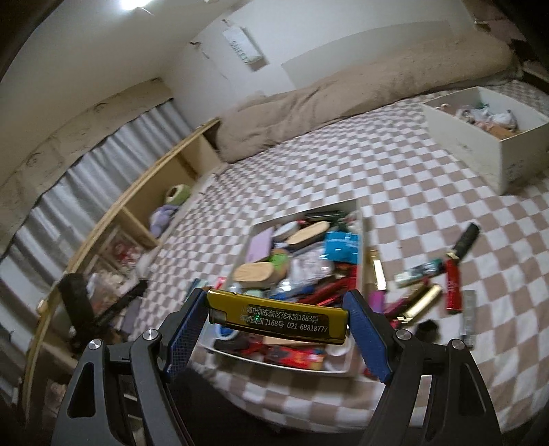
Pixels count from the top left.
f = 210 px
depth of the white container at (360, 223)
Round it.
33 centimetres.
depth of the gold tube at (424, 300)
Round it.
22 centimetres.
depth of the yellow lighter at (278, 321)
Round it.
10 centimetres.
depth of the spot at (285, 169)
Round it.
79 centimetres.
